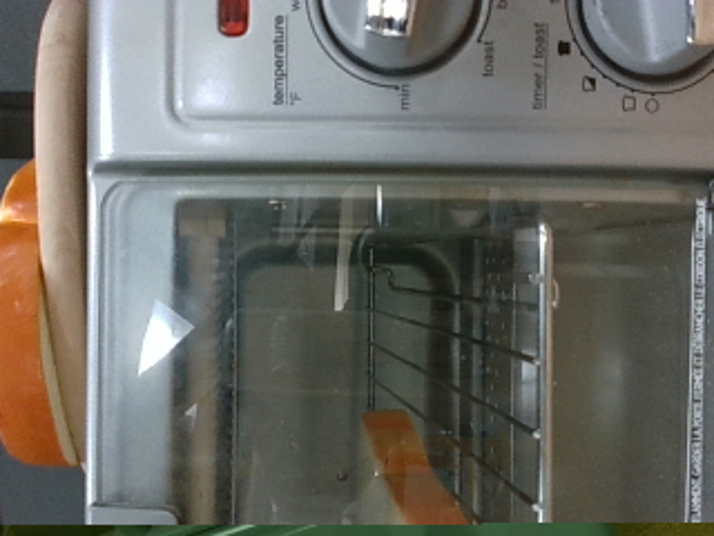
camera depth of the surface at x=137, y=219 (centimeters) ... 17.1
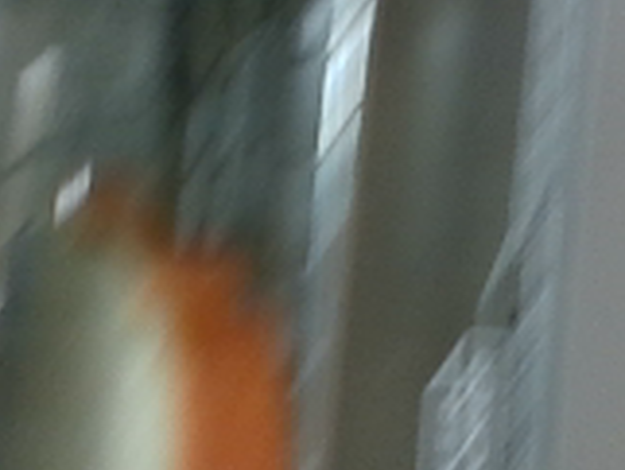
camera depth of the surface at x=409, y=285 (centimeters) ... 22.1
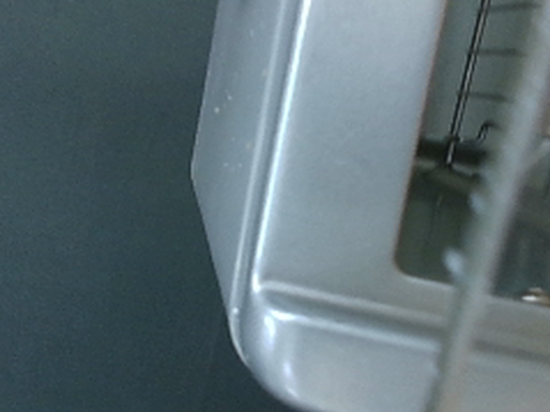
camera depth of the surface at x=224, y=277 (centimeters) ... 14.4
